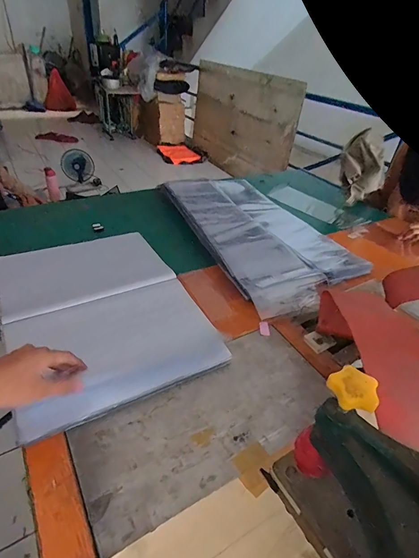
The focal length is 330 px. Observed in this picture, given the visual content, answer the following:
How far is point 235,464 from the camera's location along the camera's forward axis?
0.44m

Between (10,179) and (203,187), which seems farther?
(10,179)

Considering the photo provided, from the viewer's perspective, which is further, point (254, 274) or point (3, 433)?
point (3, 433)

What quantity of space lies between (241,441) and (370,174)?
0.91 meters

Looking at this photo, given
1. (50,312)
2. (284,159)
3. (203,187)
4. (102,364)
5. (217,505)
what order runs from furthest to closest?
(284,159), (203,187), (50,312), (102,364), (217,505)

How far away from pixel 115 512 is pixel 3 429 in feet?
3.46

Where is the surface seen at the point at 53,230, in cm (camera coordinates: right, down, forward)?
(-47.2, -14.8, 101.0)

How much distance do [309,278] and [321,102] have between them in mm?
2284

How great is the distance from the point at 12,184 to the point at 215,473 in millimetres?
2181

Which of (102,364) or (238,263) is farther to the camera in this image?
(238,263)

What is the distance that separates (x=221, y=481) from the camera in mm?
420

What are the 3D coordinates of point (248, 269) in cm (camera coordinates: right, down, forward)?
(8.2, -2.0, 71.1)

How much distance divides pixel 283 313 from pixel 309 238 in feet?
1.14

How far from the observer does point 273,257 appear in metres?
0.74

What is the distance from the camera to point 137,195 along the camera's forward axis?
108.4cm

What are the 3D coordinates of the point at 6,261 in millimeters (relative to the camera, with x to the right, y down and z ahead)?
(-429, -37, 704)

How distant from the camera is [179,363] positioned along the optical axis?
54.7 cm

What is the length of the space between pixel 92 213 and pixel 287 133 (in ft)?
6.84

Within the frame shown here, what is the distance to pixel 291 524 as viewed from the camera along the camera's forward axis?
388mm

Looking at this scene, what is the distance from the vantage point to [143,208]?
105.0 centimetres

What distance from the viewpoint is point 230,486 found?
416 mm

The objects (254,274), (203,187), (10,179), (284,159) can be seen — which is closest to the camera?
(254,274)

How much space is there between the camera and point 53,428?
0.45 meters
